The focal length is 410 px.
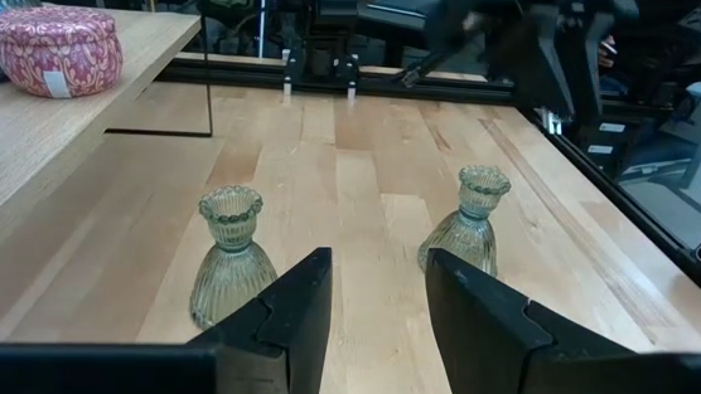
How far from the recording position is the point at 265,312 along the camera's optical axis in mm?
68

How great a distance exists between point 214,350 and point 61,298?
333mm

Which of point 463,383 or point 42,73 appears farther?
point 42,73

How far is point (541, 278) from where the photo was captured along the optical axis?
1.206 feet

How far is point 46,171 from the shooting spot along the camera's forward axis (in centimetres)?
17.2

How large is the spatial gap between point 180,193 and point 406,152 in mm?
285

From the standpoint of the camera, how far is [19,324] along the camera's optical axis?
0.271 metres

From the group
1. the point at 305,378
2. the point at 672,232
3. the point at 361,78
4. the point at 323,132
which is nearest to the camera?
the point at 305,378

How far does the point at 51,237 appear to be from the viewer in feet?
1.130

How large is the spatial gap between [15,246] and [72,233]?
4.1cm

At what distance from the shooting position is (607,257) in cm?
40.5

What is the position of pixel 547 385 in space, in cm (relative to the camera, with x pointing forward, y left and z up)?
(5.5, -2.6, -2.5)

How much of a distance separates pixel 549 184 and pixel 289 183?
12.67 inches

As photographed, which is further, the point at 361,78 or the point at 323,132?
the point at 361,78

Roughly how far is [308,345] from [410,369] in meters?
0.231

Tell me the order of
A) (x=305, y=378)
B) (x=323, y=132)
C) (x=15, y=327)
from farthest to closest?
(x=323, y=132), (x=15, y=327), (x=305, y=378)

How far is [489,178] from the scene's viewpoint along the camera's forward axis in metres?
0.323

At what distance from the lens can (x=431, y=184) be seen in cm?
48.4

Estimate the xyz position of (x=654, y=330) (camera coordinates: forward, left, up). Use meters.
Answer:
(0.332, -0.245, -0.107)

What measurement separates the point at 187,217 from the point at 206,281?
13.0 centimetres

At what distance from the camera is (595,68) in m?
0.321

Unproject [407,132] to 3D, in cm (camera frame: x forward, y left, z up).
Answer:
(59.8, -8.3, 9.4)

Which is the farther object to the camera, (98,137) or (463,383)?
(98,137)
